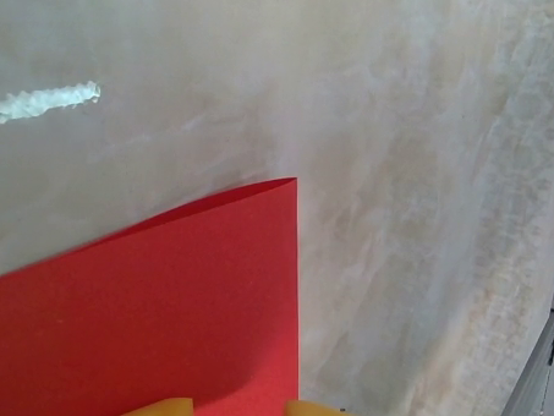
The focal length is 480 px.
<question>What's the distance from my viewpoint to the spot at column 535, row 349? (Unit: cm) Spell it out.</question>
<answer>fifty-four centimetres</answer>
<question>What's the z-distance of the paper seen at column 96, row 329 from the camera? (Unit: cm) Spell it out.</question>
<answer>seven centimetres</answer>
<question>Could you estimate how far the spot at column 118, row 133 is from the camera? (Unit: cm) Spell it out.</question>
<answer>seven centimetres</answer>
<question>Range to the spot at column 402, row 53? (Unit: cm) Spell it out.</question>
<answer>fifteen centimetres</answer>
<question>Tell me the distance between the camera and the spot at column 335, row 300. (Unit: cm) Spell it out.</question>
<answer>fourteen centimetres</answer>
